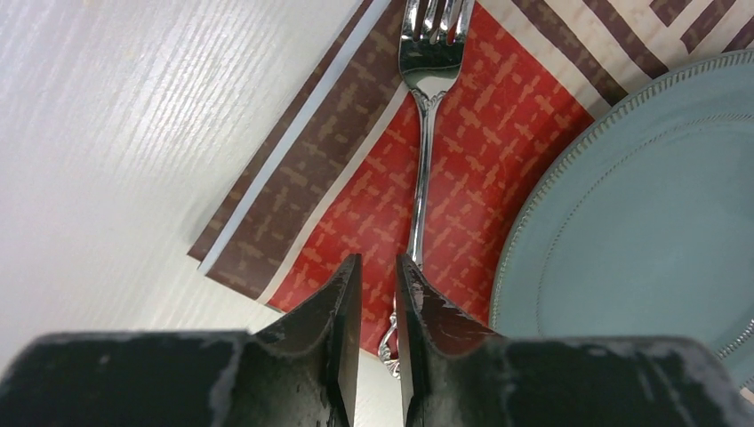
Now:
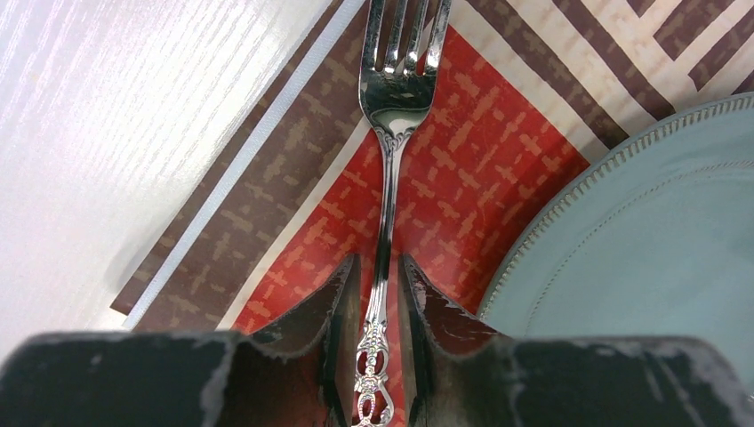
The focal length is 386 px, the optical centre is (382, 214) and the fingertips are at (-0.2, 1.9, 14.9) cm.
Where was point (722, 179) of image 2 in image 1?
[711, 130]
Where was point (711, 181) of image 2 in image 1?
[702, 132]
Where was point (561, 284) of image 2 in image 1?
[572, 229]
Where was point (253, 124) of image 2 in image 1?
[310, 89]
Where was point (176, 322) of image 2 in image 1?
[244, 265]
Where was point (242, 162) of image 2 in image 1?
[300, 122]
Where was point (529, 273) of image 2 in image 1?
[543, 221]
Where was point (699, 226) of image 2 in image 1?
[692, 175]
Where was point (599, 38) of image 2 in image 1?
[603, 8]
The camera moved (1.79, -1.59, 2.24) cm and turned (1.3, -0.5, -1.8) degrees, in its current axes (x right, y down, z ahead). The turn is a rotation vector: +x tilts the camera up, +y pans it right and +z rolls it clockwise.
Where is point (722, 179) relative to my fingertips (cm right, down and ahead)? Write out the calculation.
In image 1: (711, 130)
Lens distortion: small
Corrected for the turn = (711, 130) rotated by (-1.3, 0.5, 1.8) degrees = (718, 149)
Disparity in y = 149 - 179 = -30 px
Pixels from centre = 149 - 214 = -65 px
Depth = (focal length · move down - pixels from centre · move ahead) / disparity = (386 · (-1.59) - (-65) · 2.24) / (-30) = (-613.74 - (-145.6)) / (-30) = -468.14 / (-30) = 15.6 cm
Right of the camera ≈ 13.9 cm
Down from the camera ≈ -1.5 cm
From the fingertips = (right, down, depth) - fingertips = (13.9, -1.5, 15.6) - (-0.2, 1.9, 14.9) = (14.1, -3.4, 0.7) cm
Is that point where the fingertips would close? no
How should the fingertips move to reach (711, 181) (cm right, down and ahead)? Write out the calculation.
In image 1: (702, 132)
Lens distortion: small
Corrected for the turn = (702, 132) rotated by (-1.3, 0.5, 1.8) degrees = (709, 151)
Disparity in y = 151 - 181 = -30 px
Pixels from centre = 151 - 214 = -63 px
Depth = (focal length · move down - pixels from centre · move ahead) / disparity = (386 · (-1.59) - (-63) · 2.24) / (-30) = (-613.74 - (-141.12)) / (-30) = -472.62 / (-30) = 15.8 cm
Right of the camera ≈ 13.7 cm
Down from the camera ≈ -1.4 cm
From the fingertips = (right, down, depth) - fingertips = (13.7, -1.4, 15.8) - (-0.2, 1.9, 14.9) = (13.9, -3.3, 0.9) cm
Is that point where the fingertips would close? no
